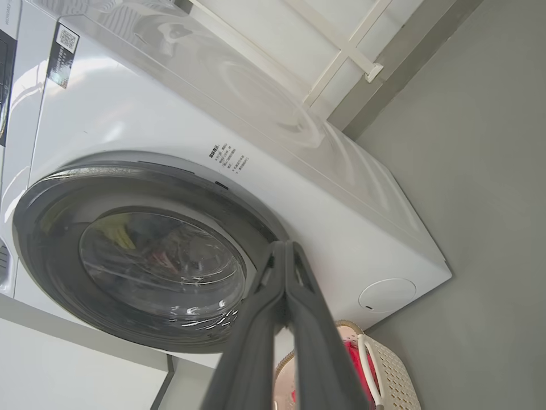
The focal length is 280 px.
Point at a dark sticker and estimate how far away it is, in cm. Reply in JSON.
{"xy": [64, 44], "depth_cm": 28.3}
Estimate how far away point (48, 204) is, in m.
0.36
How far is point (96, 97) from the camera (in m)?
0.31
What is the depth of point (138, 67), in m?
0.30
